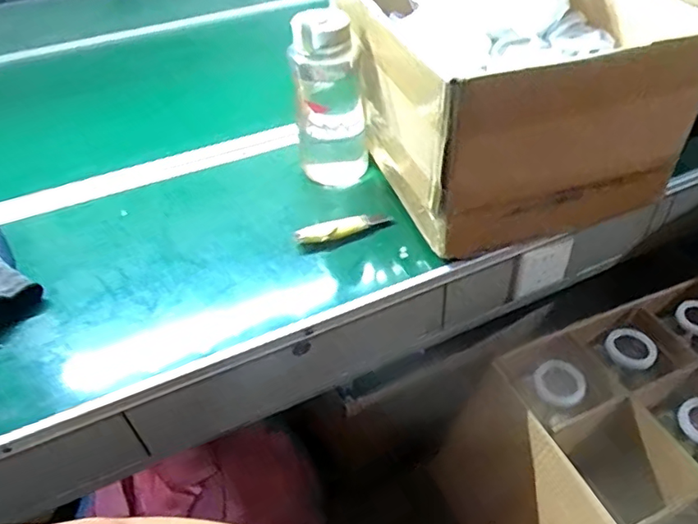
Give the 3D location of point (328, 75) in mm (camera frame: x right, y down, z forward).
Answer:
(-24, -220, 656)

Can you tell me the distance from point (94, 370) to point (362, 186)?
36.3 cm

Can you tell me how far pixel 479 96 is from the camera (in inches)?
18.40

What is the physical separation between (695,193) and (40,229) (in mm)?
857

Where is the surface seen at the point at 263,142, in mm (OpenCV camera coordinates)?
(-120, -167, 780)

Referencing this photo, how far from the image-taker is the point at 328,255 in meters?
0.619

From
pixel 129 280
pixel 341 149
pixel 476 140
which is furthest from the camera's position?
pixel 341 149

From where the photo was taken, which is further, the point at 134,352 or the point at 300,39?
the point at 300,39

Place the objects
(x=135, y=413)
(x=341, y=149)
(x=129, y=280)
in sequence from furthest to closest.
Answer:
(x=341, y=149) → (x=129, y=280) → (x=135, y=413)

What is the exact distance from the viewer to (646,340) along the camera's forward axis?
2.211 feet

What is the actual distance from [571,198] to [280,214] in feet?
1.070

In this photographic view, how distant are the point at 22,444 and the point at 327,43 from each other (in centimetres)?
48.9

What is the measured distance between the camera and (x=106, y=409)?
50.4 centimetres

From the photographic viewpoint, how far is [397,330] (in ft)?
2.145

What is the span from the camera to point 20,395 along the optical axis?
1.679 feet

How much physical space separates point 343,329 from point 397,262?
95mm

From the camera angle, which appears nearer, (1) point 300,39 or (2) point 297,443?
(1) point 300,39

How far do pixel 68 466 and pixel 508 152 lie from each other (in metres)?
0.533

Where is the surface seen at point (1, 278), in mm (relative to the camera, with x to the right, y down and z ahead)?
(-371, 17, 593)

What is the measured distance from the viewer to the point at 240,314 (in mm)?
579

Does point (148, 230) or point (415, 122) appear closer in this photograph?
point (148, 230)

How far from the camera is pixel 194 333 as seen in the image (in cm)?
56.4

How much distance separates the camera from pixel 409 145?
2.691ft
